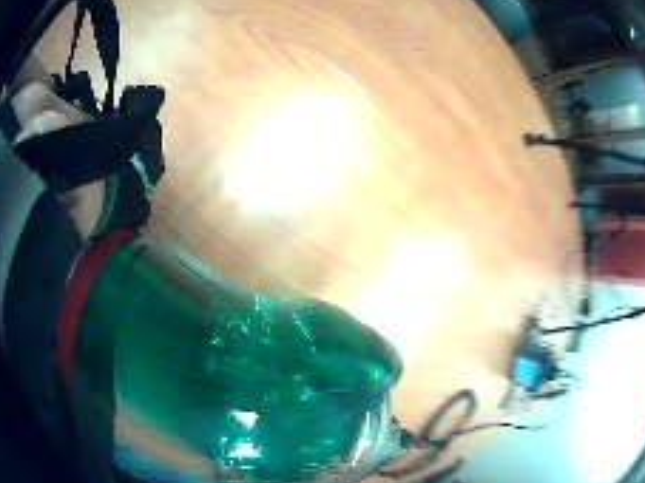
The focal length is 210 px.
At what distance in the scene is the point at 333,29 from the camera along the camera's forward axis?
0.641 ft

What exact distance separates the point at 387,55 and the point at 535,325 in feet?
2.552

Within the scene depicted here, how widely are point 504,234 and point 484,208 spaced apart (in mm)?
94

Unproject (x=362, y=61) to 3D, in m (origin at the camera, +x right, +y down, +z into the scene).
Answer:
(0.040, -0.229, 0.212)

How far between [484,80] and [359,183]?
401mm

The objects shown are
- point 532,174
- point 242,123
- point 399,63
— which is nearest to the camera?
point 242,123

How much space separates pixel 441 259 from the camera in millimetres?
273

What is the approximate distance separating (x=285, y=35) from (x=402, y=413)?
559 mm

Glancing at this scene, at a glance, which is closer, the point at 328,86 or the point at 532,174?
the point at 328,86

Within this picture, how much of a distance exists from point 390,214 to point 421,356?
0.728ft

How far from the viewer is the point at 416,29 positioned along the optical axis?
0.230 meters

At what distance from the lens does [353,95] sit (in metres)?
0.214

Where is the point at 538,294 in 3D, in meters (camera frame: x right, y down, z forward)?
(0.622, 0.180, 0.423)

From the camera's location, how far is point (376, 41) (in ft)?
0.700

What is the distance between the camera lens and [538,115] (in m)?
0.374

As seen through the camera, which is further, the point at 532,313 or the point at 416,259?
the point at 532,313

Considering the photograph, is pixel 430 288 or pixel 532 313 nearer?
pixel 430 288

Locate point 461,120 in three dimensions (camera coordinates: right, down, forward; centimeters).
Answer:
(22.3, -20.0, 27.0)

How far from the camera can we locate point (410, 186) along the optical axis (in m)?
0.247

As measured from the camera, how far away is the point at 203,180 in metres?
0.177

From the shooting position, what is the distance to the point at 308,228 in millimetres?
212

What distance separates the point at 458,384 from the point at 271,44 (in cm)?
62.4

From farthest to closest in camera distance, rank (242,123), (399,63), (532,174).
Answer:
(532,174)
(399,63)
(242,123)
